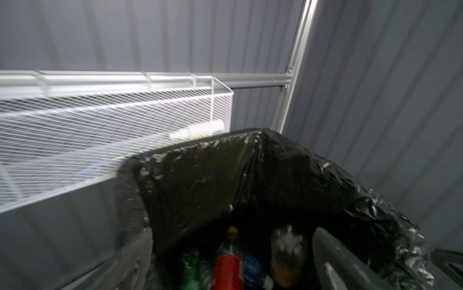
<question>How do I get my jaws over to the green bottle at pixel (193, 256)? Need all three directions. Report lengths in inches. Round it. Tell me briefly.</question>
<answer>The fingertips need to go 3 inches left, 12 inches down and 7 inches forward.</answer>
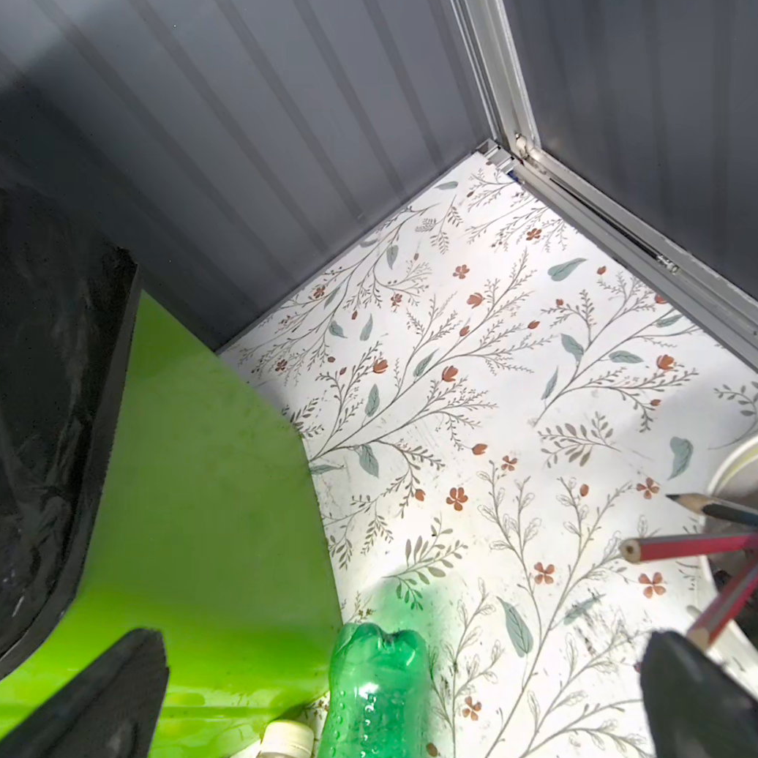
<question>How do I get my jaws over to the green bottle at pixel (373, 736)? Need all three directions. Report lengths in inches. Round it. Tell me briefly.</question>
<answer>The fingertips need to go 1 inch left, 8 inches down and 4 inches forward.</answer>
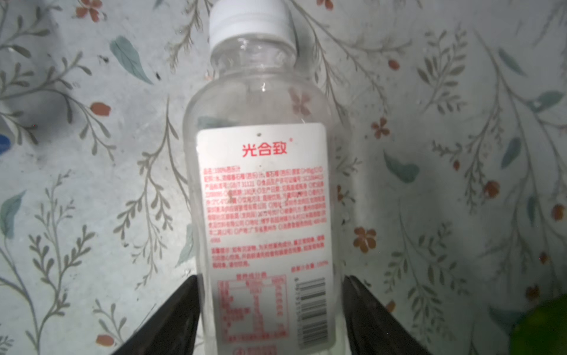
<question>How do I get my jaws over to the labelled bottle at pixel (264, 130)? Need all three directions. Report lengths in inches. Round it. Tell me briefly.</question>
<answer>The fingertips need to go 0 inches left, 3 inches up and 0 inches forward.</answer>
